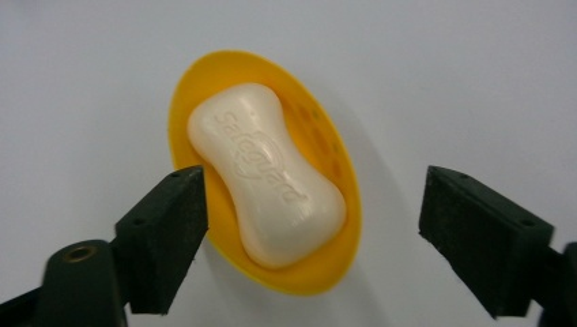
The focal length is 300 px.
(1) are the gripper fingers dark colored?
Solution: Yes, they're black.
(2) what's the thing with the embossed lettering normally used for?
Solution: It's a bar of soap, used for washing hands or the body.
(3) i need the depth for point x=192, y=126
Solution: 14.2 centimeters
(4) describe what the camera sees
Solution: A white bar of soap sits in an oval yellow dish on a plain pale surface, with two black gripper fingers reaching in from the lower left and right.
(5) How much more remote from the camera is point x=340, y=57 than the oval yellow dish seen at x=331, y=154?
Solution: 8.1 centimeters
